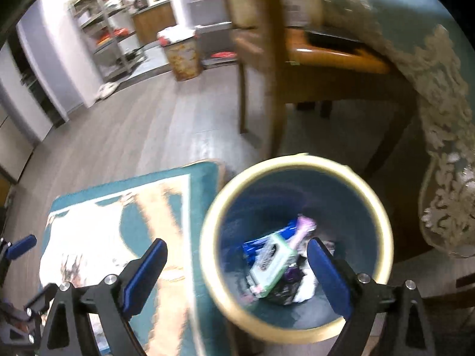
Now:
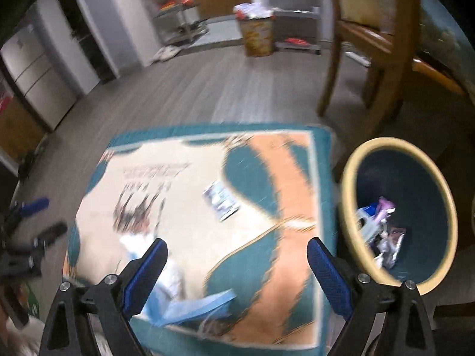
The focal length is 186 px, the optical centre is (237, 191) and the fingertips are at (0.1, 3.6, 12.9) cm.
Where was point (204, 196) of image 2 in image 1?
[108, 253]
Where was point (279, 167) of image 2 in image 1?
[157, 220]
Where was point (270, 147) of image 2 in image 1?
[151, 200]
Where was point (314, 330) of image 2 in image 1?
out of view
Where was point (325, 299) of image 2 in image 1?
[205, 340]
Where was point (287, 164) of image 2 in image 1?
[163, 215]
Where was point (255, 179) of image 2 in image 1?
[140, 234]
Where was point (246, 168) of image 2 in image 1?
[134, 224]
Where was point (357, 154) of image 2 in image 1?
[224, 194]
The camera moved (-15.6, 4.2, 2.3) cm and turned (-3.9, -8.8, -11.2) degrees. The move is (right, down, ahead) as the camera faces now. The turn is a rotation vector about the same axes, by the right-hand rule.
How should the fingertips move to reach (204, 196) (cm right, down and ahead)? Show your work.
Same point in image 1: (108, 253)
Lens distortion: too large to triangulate
Estimated depth ≈ 27.9 cm
Right of the camera ≈ -5.1 cm
Down from the camera ≈ 0.7 cm
Offset = (right, down, depth) - fingertips = (-5.1, 0.7, 27.9) - (0.1, 3.6, 12.9) = (-5.2, -2.9, 15.0) cm
Would the fingertips close on that exact spot? no
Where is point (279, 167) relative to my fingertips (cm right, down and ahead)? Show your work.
Same point in image 1: (157, 220)
Lens distortion: too large to triangulate
Estimated depth ≈ 27.7 cm
Right of the camera ≈ 6.4 cm
Down from the camera ≈ -3.7 cm
Offset = (right, down, depth) - fingertips = (6.4, -3.7, 27.7) - (0.1, 3.6, 12.9) = (6.3, -7.3, 14.8) cm
Would the fingertips close on that exact spot? no
